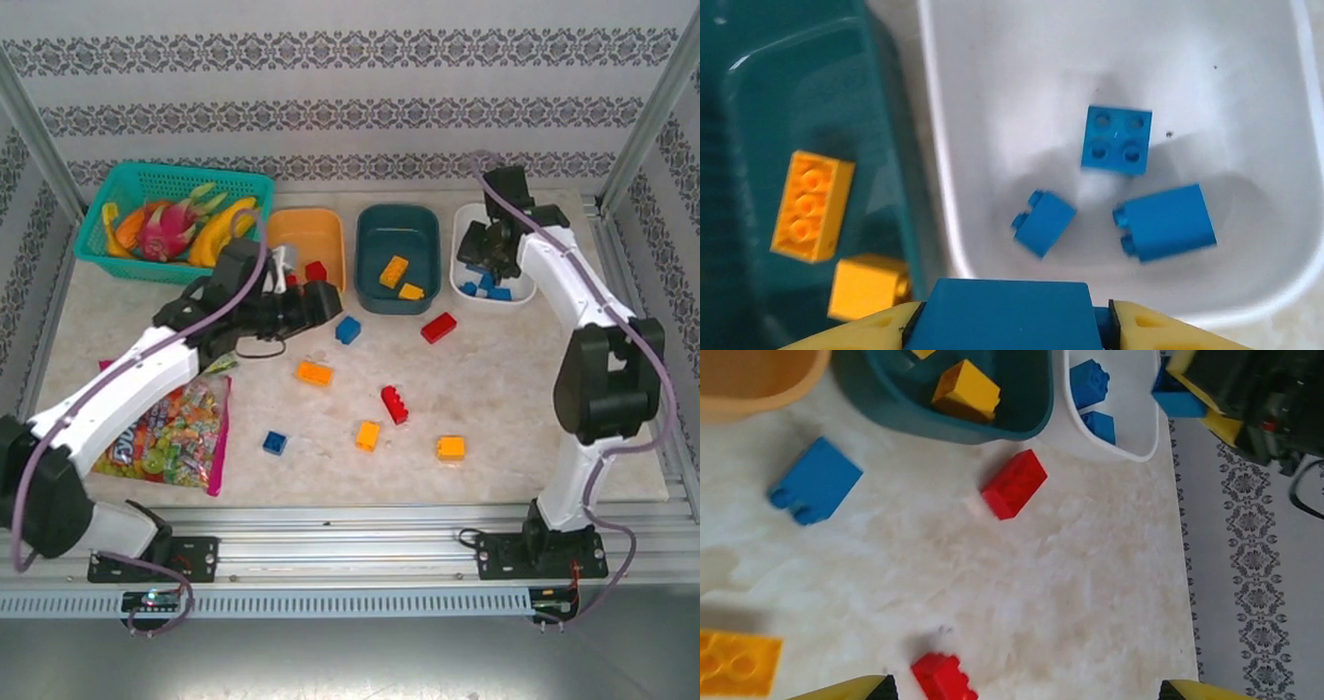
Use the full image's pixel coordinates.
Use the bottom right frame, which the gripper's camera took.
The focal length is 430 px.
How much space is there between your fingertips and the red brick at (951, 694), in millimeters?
219 mm
